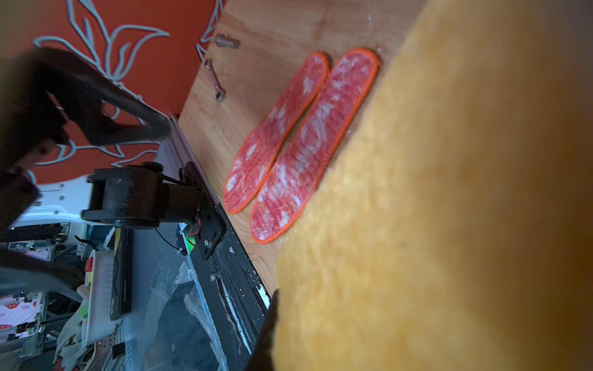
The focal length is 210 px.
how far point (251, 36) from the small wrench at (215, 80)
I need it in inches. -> roughly 4.4 inches
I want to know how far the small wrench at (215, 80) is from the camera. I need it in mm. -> It's roughly 427 millimetres from the lens.
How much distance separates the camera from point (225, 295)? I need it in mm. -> Around 305 millimetres.
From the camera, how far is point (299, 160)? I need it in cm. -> Its depth is about 24.9 centimetres.
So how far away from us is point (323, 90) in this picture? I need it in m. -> Somewhere near 0.240 metres.
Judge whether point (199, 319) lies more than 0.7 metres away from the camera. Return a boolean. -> False
